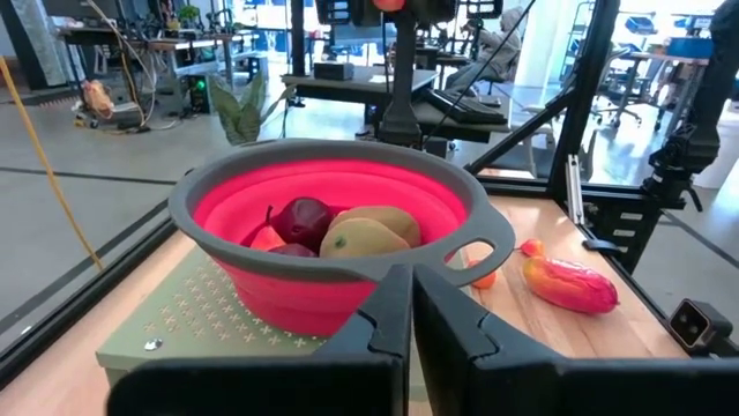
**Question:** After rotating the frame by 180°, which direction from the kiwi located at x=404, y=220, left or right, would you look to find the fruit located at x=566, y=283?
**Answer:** left

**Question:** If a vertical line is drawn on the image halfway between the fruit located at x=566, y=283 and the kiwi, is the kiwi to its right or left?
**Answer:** left

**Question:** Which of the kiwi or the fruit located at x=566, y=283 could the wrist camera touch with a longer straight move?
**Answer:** the fruit

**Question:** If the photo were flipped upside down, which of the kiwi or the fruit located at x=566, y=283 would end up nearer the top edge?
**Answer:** the fruit

